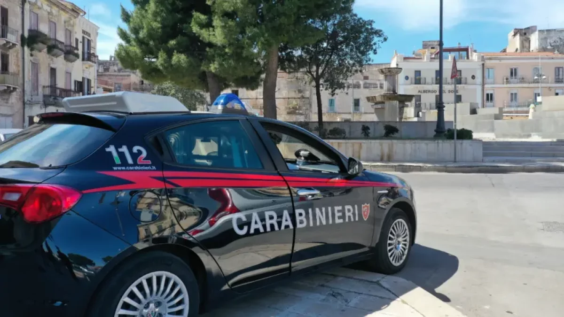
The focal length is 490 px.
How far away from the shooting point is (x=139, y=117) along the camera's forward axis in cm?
314

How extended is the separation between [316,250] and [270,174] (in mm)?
740

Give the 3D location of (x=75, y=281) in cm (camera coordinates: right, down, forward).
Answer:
(-104, 62, 246)

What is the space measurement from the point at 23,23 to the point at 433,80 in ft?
154

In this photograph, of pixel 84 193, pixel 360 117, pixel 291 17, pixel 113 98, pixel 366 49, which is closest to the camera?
pixel 84 193

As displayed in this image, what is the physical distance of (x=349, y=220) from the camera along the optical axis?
13.4 ft

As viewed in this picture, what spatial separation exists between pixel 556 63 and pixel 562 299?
64.3 m

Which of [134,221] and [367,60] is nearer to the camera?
[134,221]

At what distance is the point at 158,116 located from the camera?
3234mm

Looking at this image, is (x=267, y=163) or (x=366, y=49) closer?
(x=267, y=163)

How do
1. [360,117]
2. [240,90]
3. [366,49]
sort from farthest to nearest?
1. [360,117]
2. [240,90]
3. [366,49]

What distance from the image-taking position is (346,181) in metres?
4.10

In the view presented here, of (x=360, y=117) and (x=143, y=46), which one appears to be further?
(x=360, y=117)

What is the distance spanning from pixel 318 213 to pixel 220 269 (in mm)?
990

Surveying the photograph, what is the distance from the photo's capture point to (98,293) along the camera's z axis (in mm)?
2551

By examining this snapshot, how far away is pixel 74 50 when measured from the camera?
1604 inches

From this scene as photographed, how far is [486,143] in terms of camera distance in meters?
21.4

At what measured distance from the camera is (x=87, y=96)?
389 cm

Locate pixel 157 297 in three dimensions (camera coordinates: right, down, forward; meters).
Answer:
(-0.71, 0.79, 2.78)

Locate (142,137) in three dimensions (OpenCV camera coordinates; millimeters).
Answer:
(-850, -129, 2965)

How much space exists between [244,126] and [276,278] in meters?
1.14

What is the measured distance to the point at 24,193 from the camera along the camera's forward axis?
2465 mm

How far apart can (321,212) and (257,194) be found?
0.69m
